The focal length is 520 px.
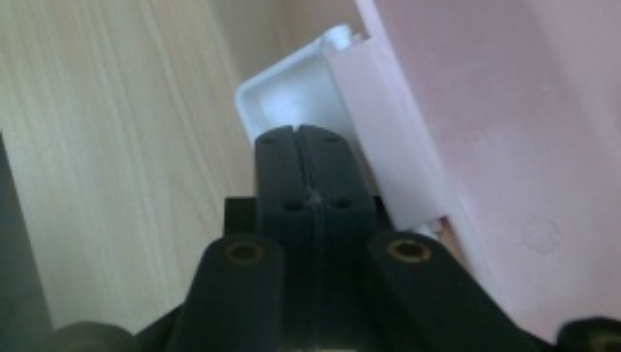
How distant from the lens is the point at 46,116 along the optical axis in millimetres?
218

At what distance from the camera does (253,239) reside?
77mm

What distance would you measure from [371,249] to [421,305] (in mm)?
14

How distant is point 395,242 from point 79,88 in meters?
0.187

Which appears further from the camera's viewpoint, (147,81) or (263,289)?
(147,81)

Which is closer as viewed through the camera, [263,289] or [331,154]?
[263,289]

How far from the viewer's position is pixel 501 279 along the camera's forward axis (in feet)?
0.690

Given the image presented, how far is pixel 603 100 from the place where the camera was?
0.208m

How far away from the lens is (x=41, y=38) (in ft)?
0.716

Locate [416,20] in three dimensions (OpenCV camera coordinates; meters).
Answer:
(0.043, -0.064, 0.210)

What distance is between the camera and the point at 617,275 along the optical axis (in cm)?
20.9

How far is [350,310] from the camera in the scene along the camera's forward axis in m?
0.087

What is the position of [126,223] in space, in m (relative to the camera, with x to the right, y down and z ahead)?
(-0.080, 0.021, 0.217)

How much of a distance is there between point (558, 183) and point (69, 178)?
0.201 metres

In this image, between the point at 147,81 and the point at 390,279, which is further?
the point at 147,81

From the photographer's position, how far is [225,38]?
0.216m
